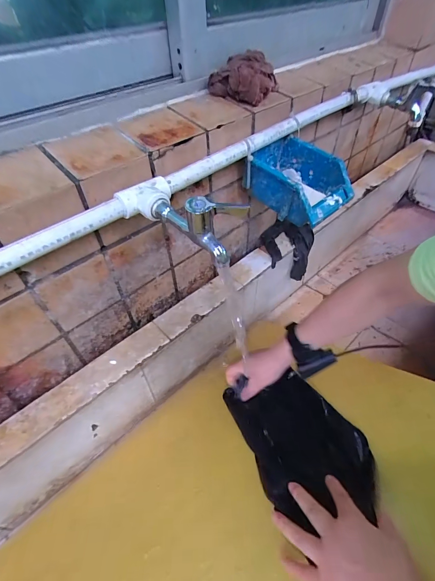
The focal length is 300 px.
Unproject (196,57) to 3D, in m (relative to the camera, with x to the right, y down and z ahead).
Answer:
(-0.035, -0.390, 0.498)

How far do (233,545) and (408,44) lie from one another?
1132 mm

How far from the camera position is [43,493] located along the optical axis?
1.648 feet

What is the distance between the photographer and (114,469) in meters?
0.542

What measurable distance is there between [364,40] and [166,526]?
1.145m

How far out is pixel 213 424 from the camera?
1.793 ft

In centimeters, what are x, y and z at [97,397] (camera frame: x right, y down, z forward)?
(-18.6, 16.5, 46.0)

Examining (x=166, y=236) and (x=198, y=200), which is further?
(x=166, y=236)

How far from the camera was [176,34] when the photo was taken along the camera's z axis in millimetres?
457

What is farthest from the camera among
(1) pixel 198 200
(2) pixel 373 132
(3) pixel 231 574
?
(2) pixel 373 132

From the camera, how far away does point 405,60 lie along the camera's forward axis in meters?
0.761

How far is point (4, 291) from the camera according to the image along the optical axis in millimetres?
360

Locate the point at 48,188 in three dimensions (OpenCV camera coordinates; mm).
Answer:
(-191, -115, 336)

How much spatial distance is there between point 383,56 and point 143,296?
823 millimetres

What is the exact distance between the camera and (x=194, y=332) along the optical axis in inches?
22.23

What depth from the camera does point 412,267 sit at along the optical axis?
0.335 metres

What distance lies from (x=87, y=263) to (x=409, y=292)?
1.434ft

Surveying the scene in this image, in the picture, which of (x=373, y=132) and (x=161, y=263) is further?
(x=373, y=132)

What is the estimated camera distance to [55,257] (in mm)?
386

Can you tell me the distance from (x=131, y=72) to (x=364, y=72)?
52.6 cm

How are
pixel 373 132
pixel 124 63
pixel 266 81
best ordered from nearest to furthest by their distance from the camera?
pixel 124 63
pixel 266 81
pixel 373 132

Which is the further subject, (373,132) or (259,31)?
(373,132)

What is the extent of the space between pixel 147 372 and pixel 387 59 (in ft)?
3.003
